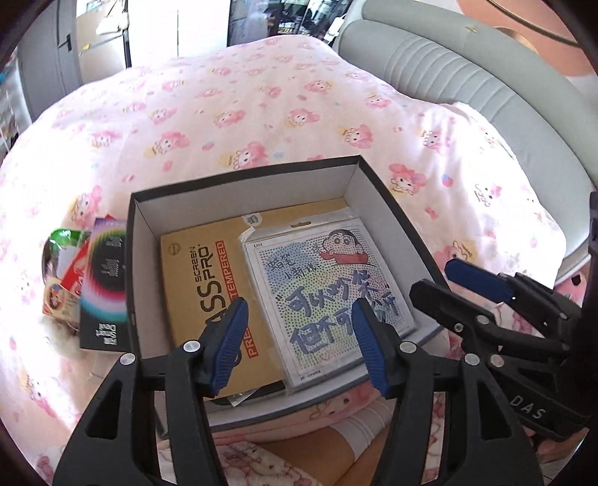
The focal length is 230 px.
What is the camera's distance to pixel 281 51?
68.2 centimetres

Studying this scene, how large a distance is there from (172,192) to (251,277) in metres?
0.108

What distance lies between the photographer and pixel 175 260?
205 mm

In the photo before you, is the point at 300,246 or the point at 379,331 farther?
the point at 300,246

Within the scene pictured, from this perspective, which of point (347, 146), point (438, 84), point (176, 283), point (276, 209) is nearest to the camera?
point (176, 283)

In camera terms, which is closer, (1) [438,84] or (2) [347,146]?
(2) [347,146]

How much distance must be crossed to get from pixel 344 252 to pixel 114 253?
0.270 metres

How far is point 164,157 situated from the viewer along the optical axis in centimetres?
30.1

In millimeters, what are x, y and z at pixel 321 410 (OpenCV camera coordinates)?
(21, 142, 162)

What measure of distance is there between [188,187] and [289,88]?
1.569ft

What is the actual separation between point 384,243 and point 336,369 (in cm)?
13.7

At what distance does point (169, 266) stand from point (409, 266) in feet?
0.768

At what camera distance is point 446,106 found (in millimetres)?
438

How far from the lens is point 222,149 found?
325mm

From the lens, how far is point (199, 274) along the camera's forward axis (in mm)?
204

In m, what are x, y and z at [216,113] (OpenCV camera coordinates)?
(-0.163, -0.269, 0.390)

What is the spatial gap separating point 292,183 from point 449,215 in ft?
0.860

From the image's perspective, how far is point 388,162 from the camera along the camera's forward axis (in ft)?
1.210

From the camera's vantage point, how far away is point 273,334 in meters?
0.184

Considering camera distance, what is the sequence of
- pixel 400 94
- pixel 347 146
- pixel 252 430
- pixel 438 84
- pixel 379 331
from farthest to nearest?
pixel 438 84 → pixel 400 94 → pixel 347 146 → pixel 252 430 → pixel 379 331

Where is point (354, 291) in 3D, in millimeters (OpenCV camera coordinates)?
(56, 43, 214)

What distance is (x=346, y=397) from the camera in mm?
167

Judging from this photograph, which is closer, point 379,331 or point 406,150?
point 379,331
